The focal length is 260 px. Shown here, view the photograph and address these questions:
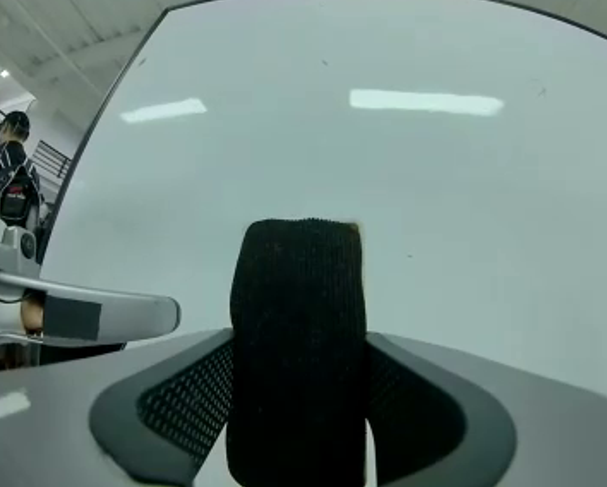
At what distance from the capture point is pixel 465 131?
25.3 cm

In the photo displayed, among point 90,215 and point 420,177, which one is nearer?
point 420,177

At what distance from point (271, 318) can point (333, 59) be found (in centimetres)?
34.8

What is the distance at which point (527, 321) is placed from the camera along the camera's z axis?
0.20 metres

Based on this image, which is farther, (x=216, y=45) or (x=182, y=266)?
(x=216, y=45)

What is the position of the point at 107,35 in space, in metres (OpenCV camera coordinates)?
(-1.637, -1.666, 1.424)

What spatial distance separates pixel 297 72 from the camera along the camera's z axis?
1.001ft

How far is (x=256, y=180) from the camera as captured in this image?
10.97 inches

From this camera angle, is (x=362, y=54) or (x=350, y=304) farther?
(x=362, y=54)

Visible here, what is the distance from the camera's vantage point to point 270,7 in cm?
34.9

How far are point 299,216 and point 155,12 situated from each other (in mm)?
2149

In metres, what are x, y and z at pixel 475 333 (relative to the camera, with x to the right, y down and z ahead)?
(0.160, 0.087, 0.213)

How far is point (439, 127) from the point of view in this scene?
0.26 meters

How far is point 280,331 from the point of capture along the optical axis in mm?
105

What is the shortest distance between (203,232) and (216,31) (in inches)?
14.40

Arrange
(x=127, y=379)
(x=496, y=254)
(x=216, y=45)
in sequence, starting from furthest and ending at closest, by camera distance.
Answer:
1. (x=216, y=45)
2. (x=496, y=254)
3. (x=127, y=379)

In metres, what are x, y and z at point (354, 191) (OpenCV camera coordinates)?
(0.052, -0.053, 0.259)

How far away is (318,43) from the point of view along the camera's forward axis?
31.3cm

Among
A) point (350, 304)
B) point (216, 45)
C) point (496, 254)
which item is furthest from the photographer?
point (216, 45)

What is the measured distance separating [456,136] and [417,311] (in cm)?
19.8

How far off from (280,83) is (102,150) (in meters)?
0.29

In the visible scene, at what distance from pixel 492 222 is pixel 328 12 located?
0.40 m

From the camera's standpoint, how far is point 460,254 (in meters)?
0.23
